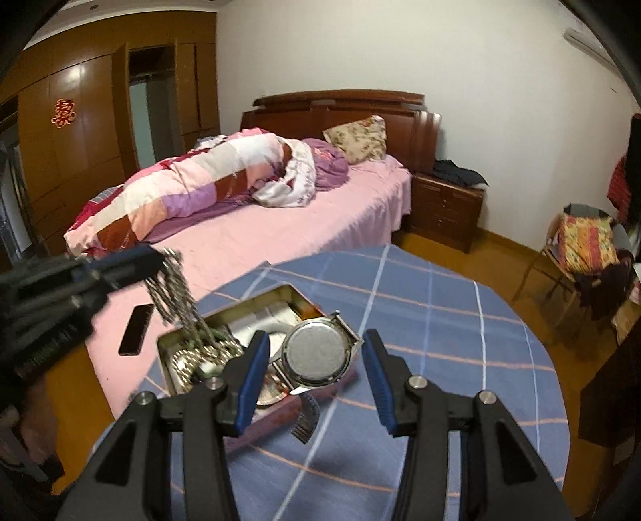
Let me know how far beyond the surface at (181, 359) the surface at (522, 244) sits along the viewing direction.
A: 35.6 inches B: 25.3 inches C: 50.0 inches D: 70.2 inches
C: 50.0 inches
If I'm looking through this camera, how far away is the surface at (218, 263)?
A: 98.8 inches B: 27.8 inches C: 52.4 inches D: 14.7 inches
B: 27.8 inches
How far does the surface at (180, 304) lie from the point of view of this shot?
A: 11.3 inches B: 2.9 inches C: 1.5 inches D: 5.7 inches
D: 5.7 inches
